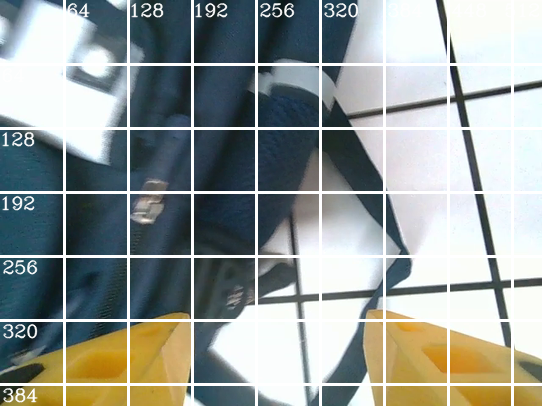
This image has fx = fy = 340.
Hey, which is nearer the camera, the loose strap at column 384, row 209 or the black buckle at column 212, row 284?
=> Of the black buckle at column 212, row 284 and the loose strap at column 384, row 209, the one nearer the lens is the black buckle.
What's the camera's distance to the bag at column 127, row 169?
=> By my estimate, the bag at column 127, row 169 is 143 millimetres from the camera.
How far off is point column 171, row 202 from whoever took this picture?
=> Relative to the camera, point column 171, row 202 sits at a depth of 141 millimetres.
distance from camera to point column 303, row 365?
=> Point column 303, row 365 lies at roughly 179 millimetres from the camera.
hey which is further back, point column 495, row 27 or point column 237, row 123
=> When point column 495, row 27 and point column 237, row 123 are compared by camera distance, the farther is point column 495, row 27.
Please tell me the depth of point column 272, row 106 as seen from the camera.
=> Point column 272, row 106 is at a depth of 140 millimetres.
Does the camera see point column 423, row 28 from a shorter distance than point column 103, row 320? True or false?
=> false
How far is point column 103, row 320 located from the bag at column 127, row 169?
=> As the crow flies, point column 103, row 320 to the bag at column 127, row 169 is 63 millimetres.
